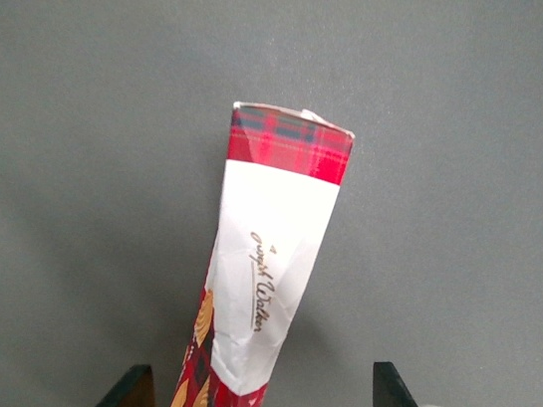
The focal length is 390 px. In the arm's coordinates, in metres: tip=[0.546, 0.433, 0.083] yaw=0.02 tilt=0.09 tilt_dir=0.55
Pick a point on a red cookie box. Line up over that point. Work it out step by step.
Red cookie box: pixel (267, 298)
Going straight down, the gripper lands at: (260, 367)
Offset right in the picture ≈ 0.003 m
Offset up in the picture ≈ 0.036 m
Picture right, in the arm's axes = (cos(yaw), sin(yaw)) = (cos(0.02), sin(0.02)) = (1.000, 0.020)
Picture up, in the arm's axes = (-sin(yaw), cos(yaw)) = (-0.020, 1.000)
Move = offset right × picture right + offset up × picture up = 0.003 × (1.000, 0.020) + 0.036 × (-0.020, 1.000) = (0.002, 0.036) m
Target = tip + move = (0.546, 0.433) + (0.002, 0.036) = (0.548, 0.469) m
Length of the move = √(0.002² + 0.036²) = 0.036 m
Already lined up (within 0.02 m)? 0.036 ≥ 0.02, so no
